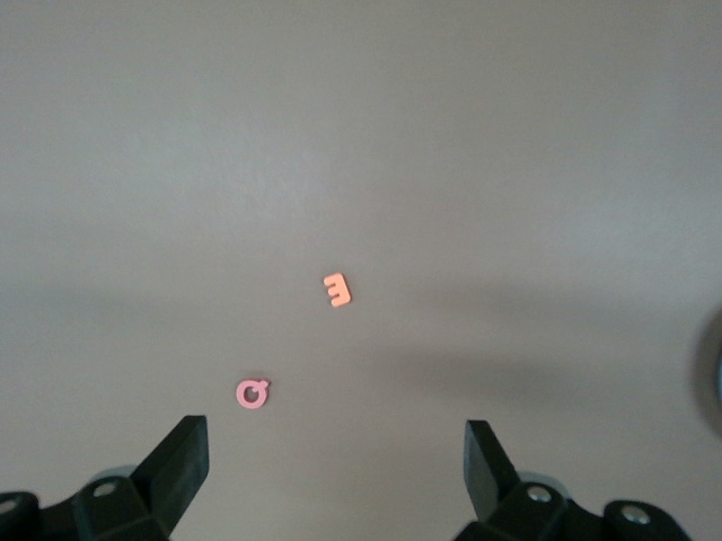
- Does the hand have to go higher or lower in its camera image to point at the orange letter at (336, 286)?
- Up.
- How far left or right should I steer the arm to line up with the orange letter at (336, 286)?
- That's 1.9 cm left.
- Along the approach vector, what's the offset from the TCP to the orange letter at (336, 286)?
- That'd be 29.5 cm.
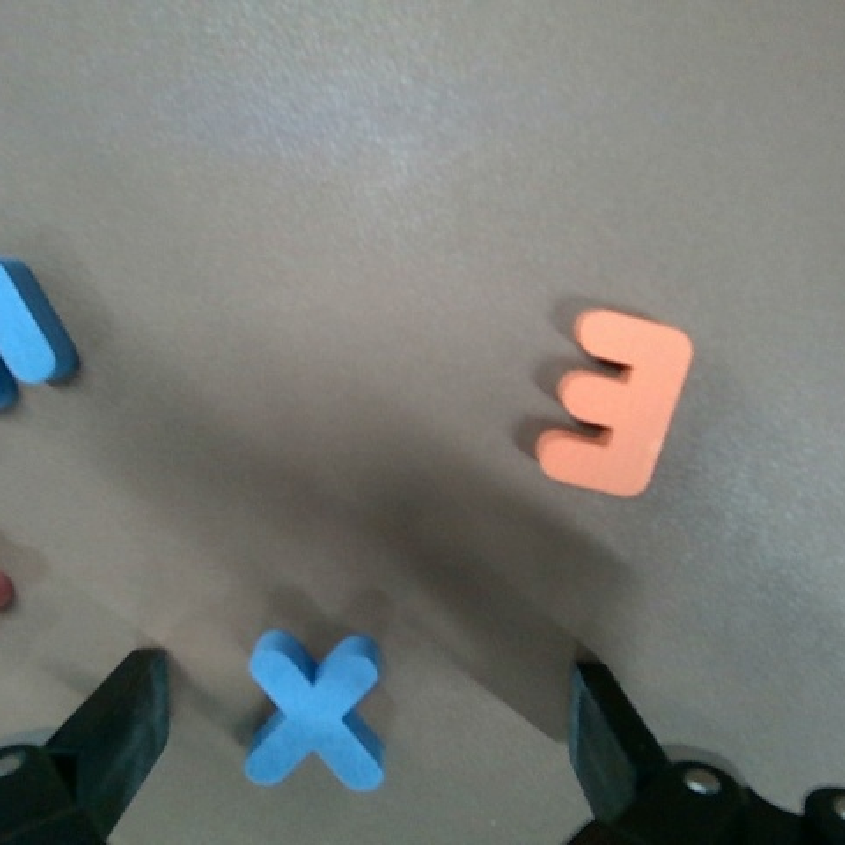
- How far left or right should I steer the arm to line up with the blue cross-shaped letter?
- That's 0.9 cm left.
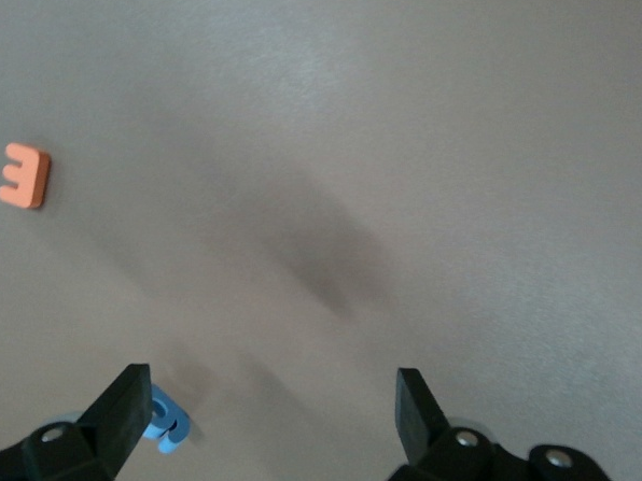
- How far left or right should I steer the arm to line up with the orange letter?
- That's 13.2 cm left.
